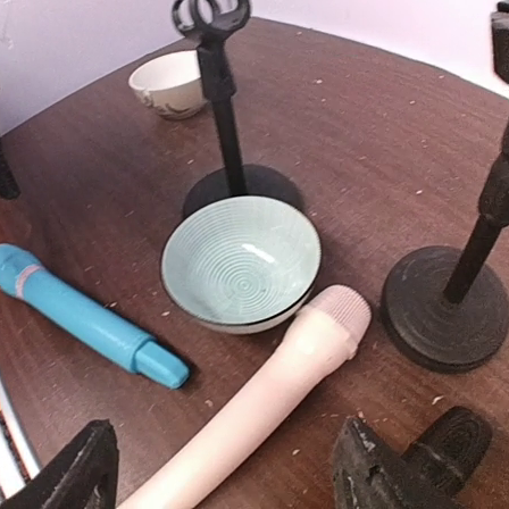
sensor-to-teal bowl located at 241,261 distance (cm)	31
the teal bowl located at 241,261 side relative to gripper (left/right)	right
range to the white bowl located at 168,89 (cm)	44
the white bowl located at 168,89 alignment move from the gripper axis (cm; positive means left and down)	(6, -7)
